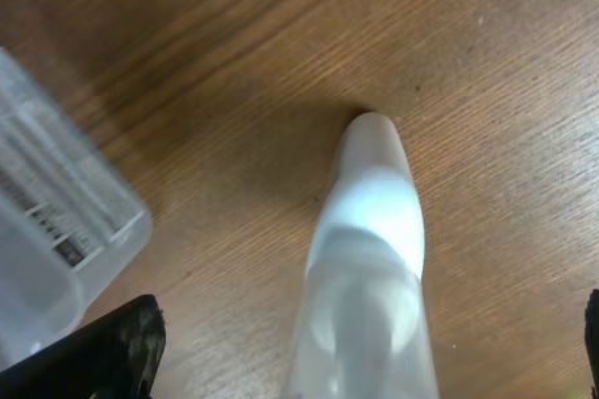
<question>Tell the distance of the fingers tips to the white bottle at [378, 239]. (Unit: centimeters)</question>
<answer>2.0</answer>
